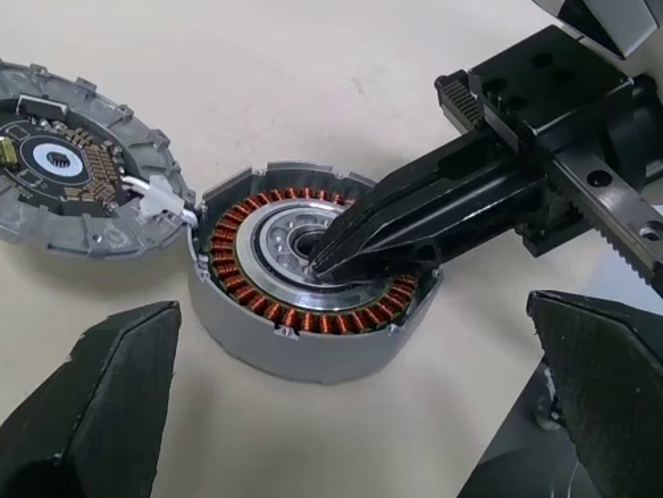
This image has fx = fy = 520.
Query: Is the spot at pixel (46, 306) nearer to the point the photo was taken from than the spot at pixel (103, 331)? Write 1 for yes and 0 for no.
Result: 0
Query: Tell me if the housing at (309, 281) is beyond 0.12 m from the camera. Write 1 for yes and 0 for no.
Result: 1
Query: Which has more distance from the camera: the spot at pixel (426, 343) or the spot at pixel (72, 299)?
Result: spot at pixel (426, 343)
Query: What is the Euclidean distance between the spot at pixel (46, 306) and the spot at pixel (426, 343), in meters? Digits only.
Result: 0.136
